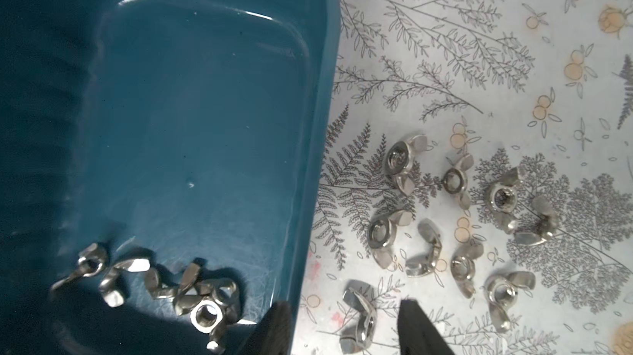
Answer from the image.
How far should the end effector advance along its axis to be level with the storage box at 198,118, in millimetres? 96 millimetres
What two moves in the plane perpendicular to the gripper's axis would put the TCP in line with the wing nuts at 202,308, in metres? 0.089 metres left and 0.057 metres down
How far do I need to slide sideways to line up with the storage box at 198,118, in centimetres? 9.3 centimetres left
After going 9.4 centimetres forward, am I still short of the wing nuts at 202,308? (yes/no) No
